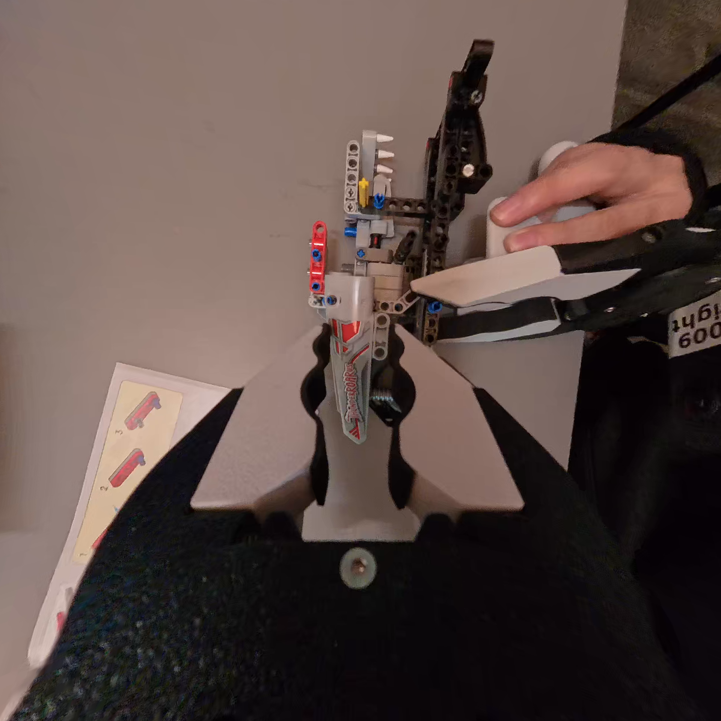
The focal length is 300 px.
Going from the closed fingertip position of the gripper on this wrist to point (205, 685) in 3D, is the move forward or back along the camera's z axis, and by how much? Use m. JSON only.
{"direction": "back", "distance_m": 0.114}

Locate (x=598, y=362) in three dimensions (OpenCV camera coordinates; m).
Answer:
(0.205, 0.001, 0.260)

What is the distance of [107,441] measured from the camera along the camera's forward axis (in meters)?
0.186

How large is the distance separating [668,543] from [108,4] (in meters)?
0.474

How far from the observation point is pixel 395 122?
20.6cm

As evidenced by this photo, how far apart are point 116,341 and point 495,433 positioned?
0.703ft

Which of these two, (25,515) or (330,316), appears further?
(25,515)

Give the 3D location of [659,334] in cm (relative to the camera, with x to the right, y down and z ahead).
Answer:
(23.2, -2.0, 23.4)

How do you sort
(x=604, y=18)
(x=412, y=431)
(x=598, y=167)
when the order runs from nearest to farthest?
(x=412, y=431)
(x=598, y=167)
(x=604, y=18)

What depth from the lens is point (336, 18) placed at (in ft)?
0.642

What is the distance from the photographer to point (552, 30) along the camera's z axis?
0.724 ft

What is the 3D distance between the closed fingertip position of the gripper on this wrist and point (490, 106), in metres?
0.201

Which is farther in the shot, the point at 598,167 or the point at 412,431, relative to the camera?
the point at 598,167

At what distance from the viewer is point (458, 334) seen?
0.196 metres

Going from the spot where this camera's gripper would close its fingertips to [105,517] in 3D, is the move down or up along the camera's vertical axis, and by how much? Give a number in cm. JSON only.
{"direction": "down", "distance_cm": 11.2}

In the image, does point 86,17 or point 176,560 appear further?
point 86,17

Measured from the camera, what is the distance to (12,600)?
18.3 cm

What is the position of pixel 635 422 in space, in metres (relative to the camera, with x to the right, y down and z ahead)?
(0.202, 0.046, 0.222)

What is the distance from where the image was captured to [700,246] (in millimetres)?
128

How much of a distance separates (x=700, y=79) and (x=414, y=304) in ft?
2.999

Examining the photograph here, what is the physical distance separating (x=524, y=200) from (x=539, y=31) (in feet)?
0.602

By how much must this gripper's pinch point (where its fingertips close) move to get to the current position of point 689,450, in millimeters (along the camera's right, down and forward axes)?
(214, 73, 44)

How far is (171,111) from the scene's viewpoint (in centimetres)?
18.3

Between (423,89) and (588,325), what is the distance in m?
0.195

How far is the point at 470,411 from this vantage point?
0.285ft

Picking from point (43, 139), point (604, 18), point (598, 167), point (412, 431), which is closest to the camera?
point (412, 431)

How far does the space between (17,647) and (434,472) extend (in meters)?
0.293
